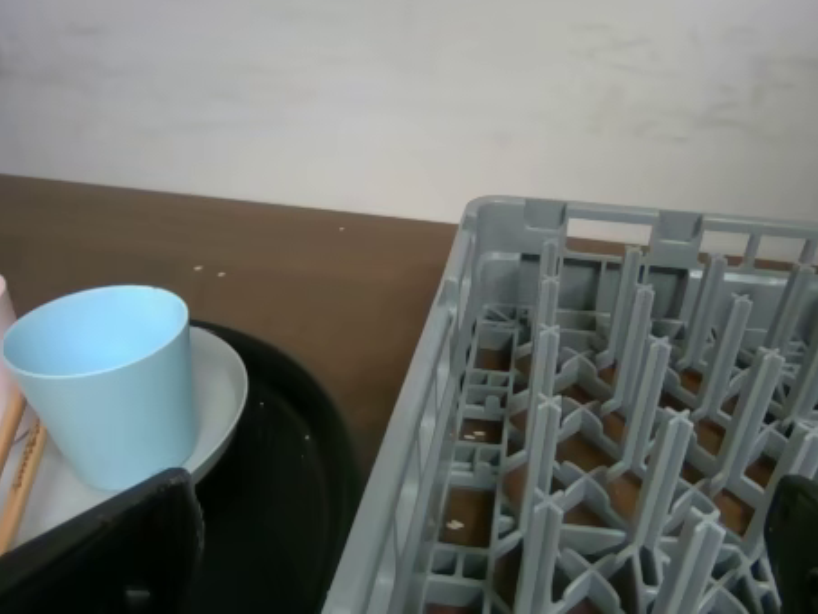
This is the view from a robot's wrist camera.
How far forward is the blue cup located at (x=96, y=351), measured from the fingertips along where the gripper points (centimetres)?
~19.1 centimetres
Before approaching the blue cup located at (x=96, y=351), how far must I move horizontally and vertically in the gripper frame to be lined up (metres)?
0.200 metres left, then 0.086 metres down
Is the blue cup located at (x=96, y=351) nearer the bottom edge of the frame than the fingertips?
no
